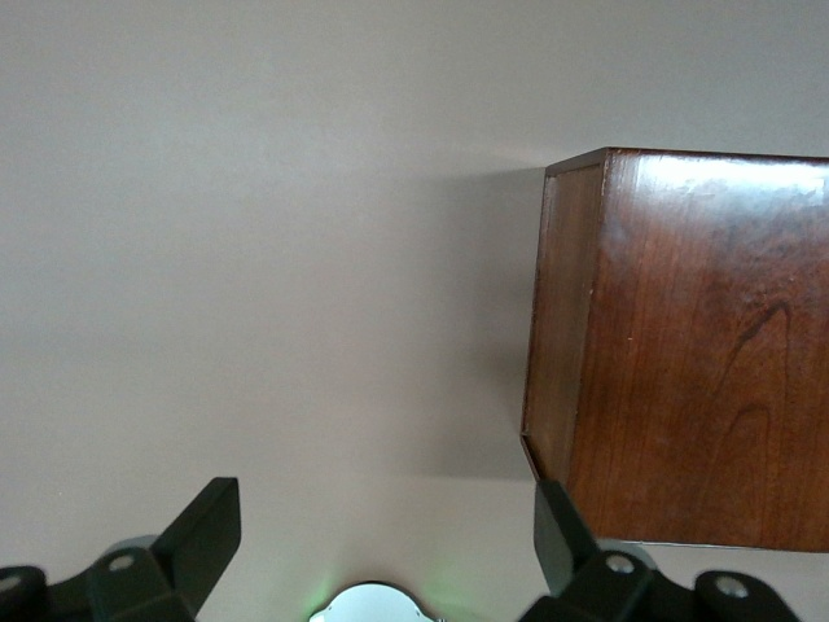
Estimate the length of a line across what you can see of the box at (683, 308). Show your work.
True size ≈ 33.7 cm
Opposite edges: (672, 540), (691, 153)
Size in pixels = √((691 − 672)² + (540 − 153)²) = 387 px
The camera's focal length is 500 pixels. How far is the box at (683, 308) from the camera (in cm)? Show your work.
Distance = focal length × true size ÷ size in pixels = 500 × 33.7 ÷ 387 = 43.5 cm
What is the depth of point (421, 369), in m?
0.65
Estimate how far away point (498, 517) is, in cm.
68.6
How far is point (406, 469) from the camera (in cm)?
67.5
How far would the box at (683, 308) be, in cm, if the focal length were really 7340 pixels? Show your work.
Distance = focal length × true size ÷ size in pixels = 7340 × 33.7 ÷ 387 = 639.2 cm
